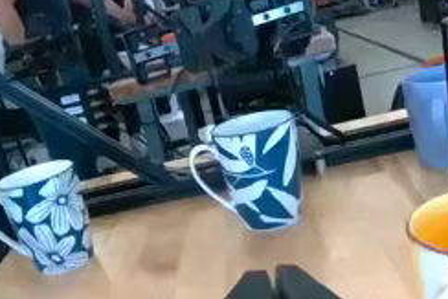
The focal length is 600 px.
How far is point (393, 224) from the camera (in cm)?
56.5
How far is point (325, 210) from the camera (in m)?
0.632
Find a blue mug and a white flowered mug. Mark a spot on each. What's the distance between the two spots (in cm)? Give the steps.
Blue mug: pixel (254, 138), depth ≈ 57.1 cm
White flowered mug: pixel (37, 195), depth ≈ 59.9 cm
Offset across the image ≈ 22.1 cm
Depth offset = 59.9 − 57.1 = 2.8 cm
Total distance = √(offset across the image² + depth offset²) = √(22.1² + 2.8²) = 22.3 cm
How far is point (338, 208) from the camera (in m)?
0.630
